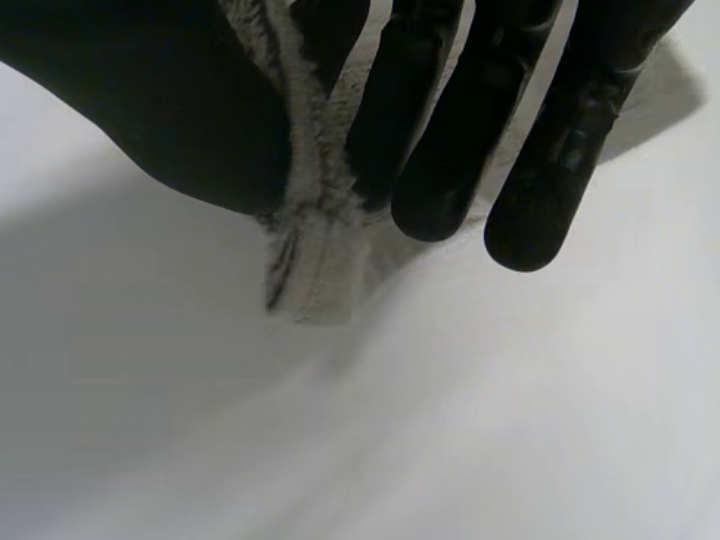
> Is the surface at <461, 490> set back farther from the camera than the surface at <688, 441>?
no
> I'm checking: the surface at <127, 437> further than 14 centimetres from the camera?
yes
> Judging from the image, how far is the surface at <688, 441> from the surface at <238, 362>? I need it in cm. Tell me briefly.
~24.3 centimetres
> Which of the surface at <238, 362> or the surface at <449, 497> is the shorter distance from the camera? Tell me briefly.
The closer one is the surface at <238, 362>.
> Give me the depth of the surface at <701, 205>. I need it in cm. Tell me briefly.
36.3 centimetres, roughly.
> How far is the surface at <214, 332> from me, looking through this camera? I need it in cm. Tell me briefly.
20.8 centimetres.
